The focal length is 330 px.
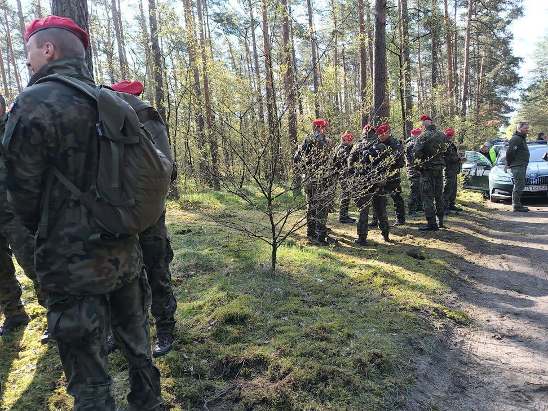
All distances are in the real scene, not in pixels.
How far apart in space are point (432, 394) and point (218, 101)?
16.0 ft

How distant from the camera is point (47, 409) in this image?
2.50 m

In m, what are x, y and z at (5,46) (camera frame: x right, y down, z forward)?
(-19.74, -11.68, 24.38)

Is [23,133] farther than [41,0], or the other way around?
[41,0]

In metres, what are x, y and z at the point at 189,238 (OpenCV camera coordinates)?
(-1.68, 0.65, 6.58)

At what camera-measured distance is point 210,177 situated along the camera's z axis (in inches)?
222

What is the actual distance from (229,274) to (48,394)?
2474mm

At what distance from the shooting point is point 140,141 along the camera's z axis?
1.67 m

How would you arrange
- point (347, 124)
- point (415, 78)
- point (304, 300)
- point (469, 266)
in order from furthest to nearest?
point (415, 78), point (347, 124), point (469, 266), point (304, 300)

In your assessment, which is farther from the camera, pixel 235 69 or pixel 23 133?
pixel 235 69

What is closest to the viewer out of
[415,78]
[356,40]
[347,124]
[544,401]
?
[544,401]

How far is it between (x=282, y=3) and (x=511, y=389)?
4.60 meters

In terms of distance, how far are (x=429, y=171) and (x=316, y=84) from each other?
12227 mm

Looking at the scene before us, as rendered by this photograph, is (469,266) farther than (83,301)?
Yes

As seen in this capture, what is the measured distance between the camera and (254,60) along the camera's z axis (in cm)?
1814

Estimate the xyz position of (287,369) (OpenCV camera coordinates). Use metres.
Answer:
(0.11, 1.36, 2.75)

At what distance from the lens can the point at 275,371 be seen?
2.76 m

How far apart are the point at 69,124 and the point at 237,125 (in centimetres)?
468

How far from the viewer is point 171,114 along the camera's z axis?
1072cm

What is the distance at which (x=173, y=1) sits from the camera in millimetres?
13508

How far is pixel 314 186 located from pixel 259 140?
1529mm

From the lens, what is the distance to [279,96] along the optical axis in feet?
14.3

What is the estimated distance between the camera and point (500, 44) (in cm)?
1975
